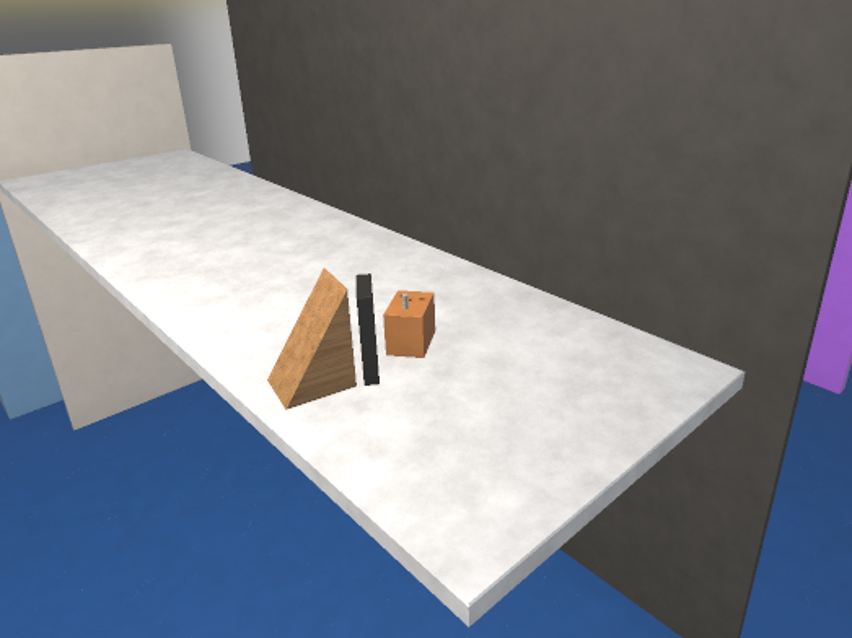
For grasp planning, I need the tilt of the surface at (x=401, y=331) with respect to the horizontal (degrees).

Approx. 90 degrees

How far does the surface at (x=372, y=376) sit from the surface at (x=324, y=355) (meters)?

Approx. 0.08 meters

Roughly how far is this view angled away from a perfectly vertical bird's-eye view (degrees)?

Approx. 62 degrees

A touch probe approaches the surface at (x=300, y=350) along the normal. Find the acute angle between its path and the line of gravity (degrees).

Approx. 56 degrees

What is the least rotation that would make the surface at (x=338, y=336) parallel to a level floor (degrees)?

Approx. 90 degrees

